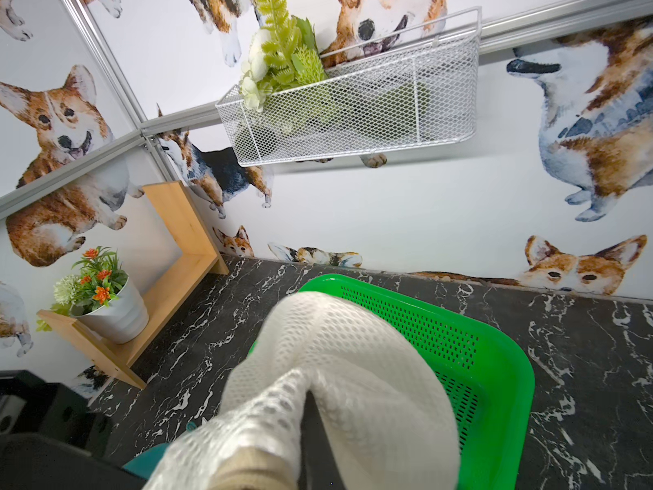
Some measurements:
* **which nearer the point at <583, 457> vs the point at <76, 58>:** the point at <583, 457>
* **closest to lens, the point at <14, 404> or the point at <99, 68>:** the point at <14, 404>
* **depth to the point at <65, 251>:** 0.566 meters
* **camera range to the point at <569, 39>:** 0.395 meters
